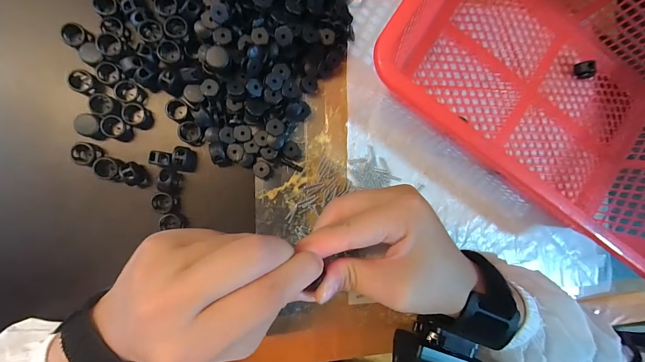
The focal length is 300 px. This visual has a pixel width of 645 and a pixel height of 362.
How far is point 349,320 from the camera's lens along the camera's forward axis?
25.6 cm

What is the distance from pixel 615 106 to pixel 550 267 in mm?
173

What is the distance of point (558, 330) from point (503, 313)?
6.6 cm

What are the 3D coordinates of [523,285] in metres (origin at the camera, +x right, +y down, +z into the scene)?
(0.164, 0.085, 0.240)

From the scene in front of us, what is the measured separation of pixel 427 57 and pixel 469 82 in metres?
0.047

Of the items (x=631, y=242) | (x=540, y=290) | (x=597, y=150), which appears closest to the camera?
(x=540, y=290)

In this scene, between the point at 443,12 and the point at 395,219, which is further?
the point at 443,12

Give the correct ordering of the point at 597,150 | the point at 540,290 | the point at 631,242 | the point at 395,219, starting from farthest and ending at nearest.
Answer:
the point at 597,150
the point at 631,242
the point at 540,290
the point at 395,219

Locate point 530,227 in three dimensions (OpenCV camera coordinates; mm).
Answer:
(203, 46, 289)

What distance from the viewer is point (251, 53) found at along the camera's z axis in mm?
215

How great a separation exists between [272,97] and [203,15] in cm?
7.6

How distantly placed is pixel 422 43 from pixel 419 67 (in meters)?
0.021

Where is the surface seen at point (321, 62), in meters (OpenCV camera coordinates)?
(-0.001, -0.097, 0.244)

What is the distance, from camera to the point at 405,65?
266 mm

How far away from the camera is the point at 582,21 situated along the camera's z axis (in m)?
0.284

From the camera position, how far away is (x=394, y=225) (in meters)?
0.172

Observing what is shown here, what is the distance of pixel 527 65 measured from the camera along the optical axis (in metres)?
0.283

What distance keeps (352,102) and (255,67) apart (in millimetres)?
85

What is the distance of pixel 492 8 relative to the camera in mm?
278

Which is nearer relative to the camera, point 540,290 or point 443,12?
point 540,290

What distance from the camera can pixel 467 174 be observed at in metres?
0.278

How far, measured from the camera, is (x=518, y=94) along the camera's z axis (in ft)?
0.922

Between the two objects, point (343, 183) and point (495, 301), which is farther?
point (343, 183)
